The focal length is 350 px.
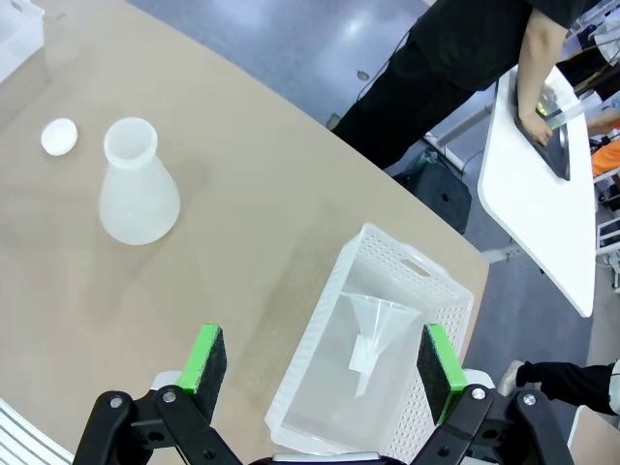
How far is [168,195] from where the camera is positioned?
1.178ft

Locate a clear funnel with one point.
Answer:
(373,330)

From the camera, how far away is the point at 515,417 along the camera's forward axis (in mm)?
87

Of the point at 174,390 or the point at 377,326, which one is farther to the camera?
the point at 377,326

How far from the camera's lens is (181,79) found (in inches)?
18.78

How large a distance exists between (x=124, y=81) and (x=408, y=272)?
51.2cm

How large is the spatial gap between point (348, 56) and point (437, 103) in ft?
4.013

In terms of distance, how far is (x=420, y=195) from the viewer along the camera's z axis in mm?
1216

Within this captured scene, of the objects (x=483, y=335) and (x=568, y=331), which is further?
(x=568, y=331)

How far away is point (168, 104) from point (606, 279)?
3.727 metres

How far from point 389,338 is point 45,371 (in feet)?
1.538

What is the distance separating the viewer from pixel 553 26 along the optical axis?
53.6 cm

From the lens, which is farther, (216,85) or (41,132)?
(216,85)

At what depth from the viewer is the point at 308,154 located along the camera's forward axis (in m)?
0.527

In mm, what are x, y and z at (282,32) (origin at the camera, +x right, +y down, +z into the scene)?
(-174, -1172, 1752)

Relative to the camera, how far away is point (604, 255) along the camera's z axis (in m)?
2.557

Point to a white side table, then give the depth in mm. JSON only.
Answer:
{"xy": [542, 214], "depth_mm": 768}

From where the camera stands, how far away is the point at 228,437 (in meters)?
0.374

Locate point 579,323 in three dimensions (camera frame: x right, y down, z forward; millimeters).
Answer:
(2080, 653, 2127)
